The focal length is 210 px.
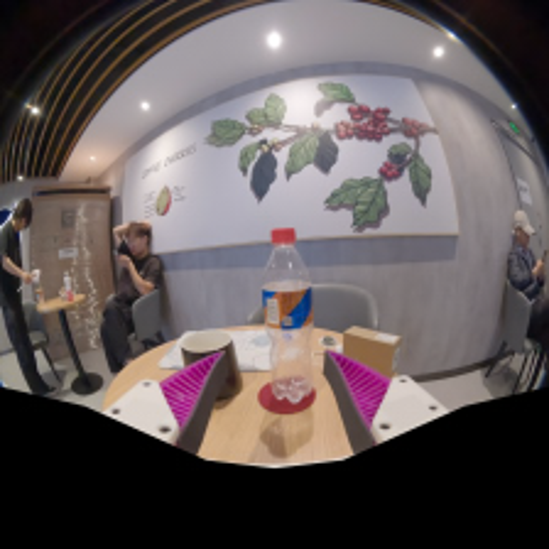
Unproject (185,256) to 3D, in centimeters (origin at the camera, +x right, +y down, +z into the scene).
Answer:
(-71.6, -14.0, 160.8)

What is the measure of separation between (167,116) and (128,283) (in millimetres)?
1682

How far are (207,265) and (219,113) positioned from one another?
123.5cm

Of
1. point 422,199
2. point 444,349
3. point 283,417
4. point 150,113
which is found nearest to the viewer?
point 283,417

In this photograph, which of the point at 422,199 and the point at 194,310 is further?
the point at 194,310

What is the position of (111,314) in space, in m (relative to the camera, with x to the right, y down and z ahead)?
(-1.139, 0.289, 1.148)

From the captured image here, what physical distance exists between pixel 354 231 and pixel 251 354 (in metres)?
0.95

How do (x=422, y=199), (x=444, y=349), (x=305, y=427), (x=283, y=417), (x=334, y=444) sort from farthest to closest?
(x=444, y=349) > (x=422, y=199) > (x=283, y=417) > (x=305, y=427) > (x=334, y=444)

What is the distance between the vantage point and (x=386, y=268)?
1.13m

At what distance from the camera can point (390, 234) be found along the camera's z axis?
1.07 metres

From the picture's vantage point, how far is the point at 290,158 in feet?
3.88

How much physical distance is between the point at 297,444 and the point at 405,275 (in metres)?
1.18

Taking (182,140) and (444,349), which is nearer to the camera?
(444,349)

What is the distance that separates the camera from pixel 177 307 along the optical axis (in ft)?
5.70

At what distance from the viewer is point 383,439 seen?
0.167ft

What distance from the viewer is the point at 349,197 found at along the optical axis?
3.647 feet

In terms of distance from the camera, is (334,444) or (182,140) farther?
(182,140)

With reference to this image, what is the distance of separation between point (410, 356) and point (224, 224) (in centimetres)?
156.7

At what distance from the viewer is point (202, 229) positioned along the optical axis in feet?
4.91

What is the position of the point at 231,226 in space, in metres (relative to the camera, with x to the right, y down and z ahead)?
(-0.290, -0.315, 1.403)

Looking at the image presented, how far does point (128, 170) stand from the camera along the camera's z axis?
5.926 feet

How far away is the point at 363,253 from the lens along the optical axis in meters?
1.16

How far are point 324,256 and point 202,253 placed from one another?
89.1cm
